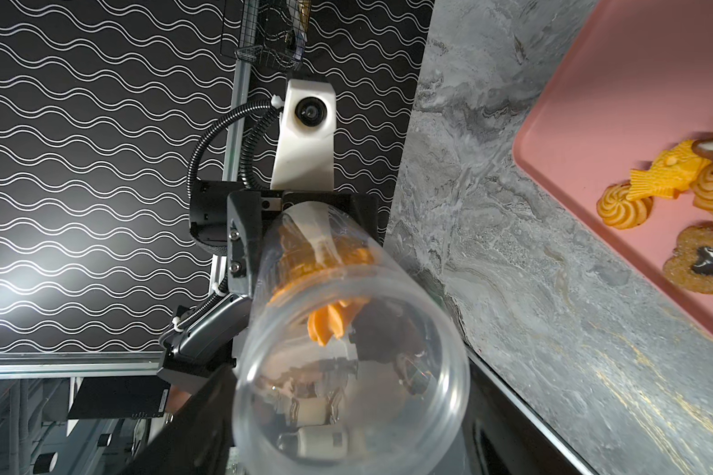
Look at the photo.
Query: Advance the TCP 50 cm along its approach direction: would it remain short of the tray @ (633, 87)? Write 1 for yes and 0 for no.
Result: 0
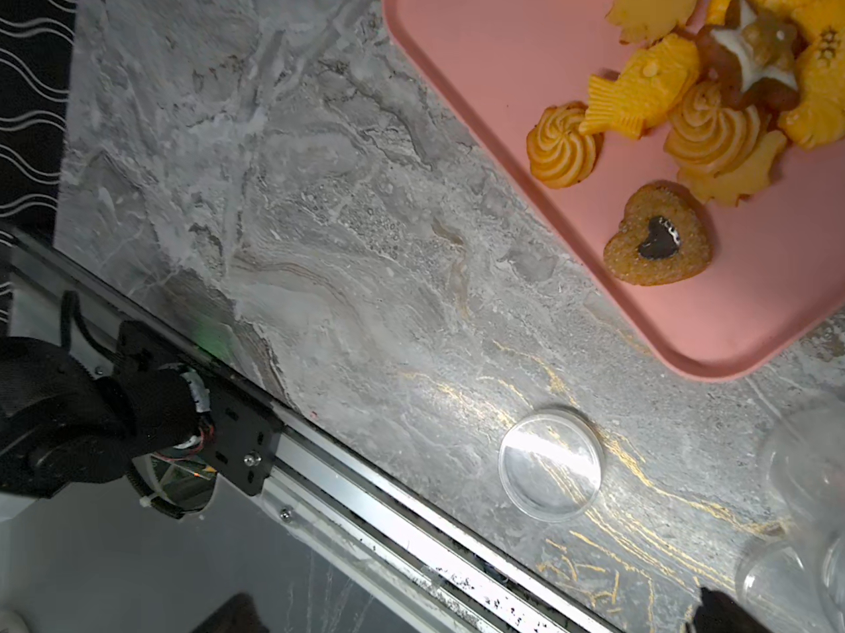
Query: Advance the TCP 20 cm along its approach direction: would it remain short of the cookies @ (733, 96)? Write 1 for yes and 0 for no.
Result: 0
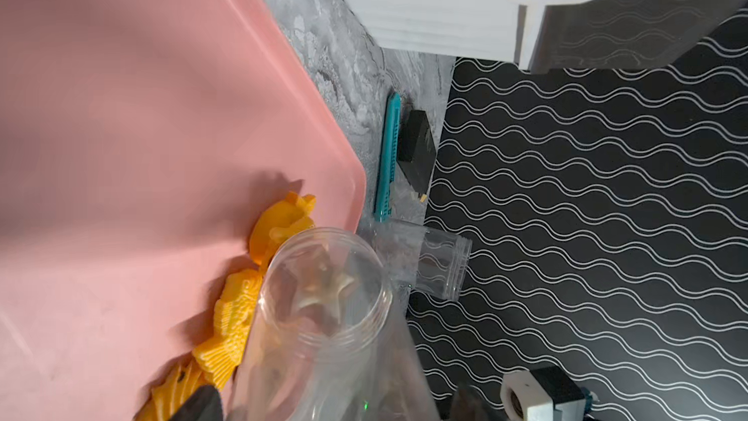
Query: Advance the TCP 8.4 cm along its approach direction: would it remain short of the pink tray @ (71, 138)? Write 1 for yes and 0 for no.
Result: 0
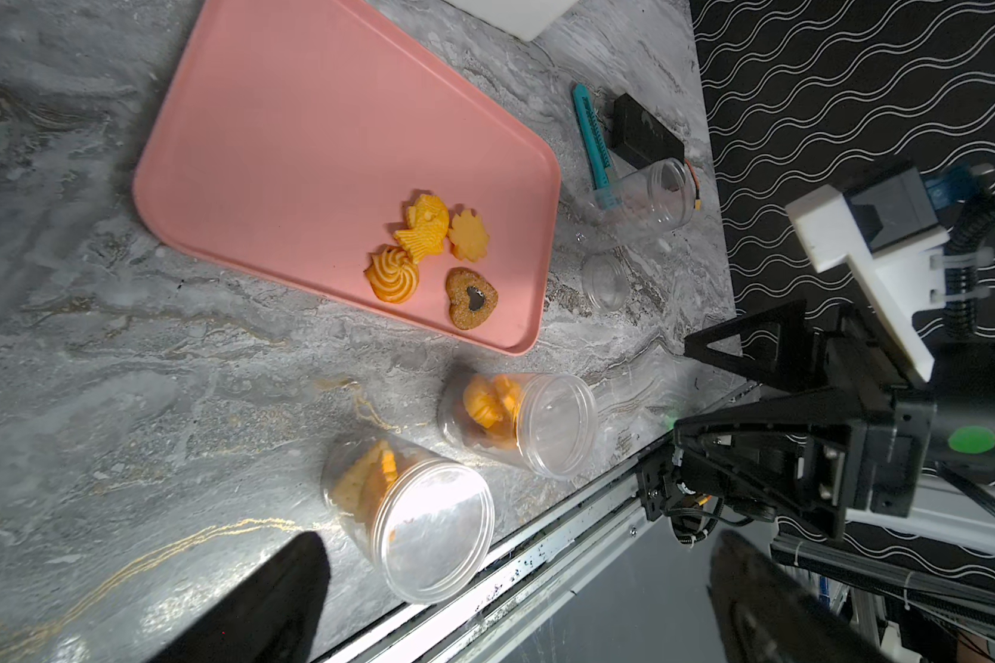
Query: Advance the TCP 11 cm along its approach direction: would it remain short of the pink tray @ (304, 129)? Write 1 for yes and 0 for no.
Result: 1
